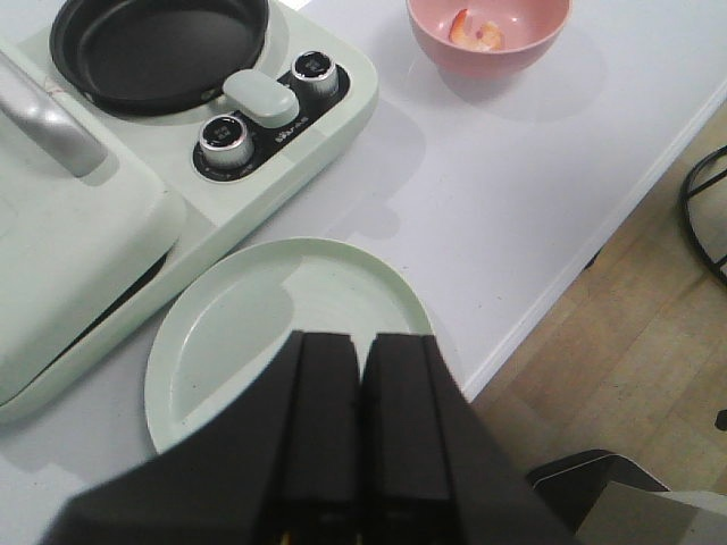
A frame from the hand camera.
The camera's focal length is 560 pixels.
Tell me if point (155, 326) is nearer to the camera than 0.2 meters.
a. Yes
b. No
Answer:
b.
Tell me if point (218, 360) is nearer to the camera than 0.7 meters.
a. No
b. Yes
Answer:
b.
Tell me if point (554, 253) is nearer to the camera than 0.67 meters.
a. Yes
b. No
Answer:
a.
Tell me if point (665, 430) is nearer to the camera than 2.1 meters.
a. No
b. Yes
Answer:
b.
Tell me if point (484, 227) is nearer to the camera than 0.72 meters.
a. No
b. Yes
Answer:
b.
Tell me if point (148, 312) is nearer to the camera than 0.2 meters.
a. No
b. Yes
Answer:
a.
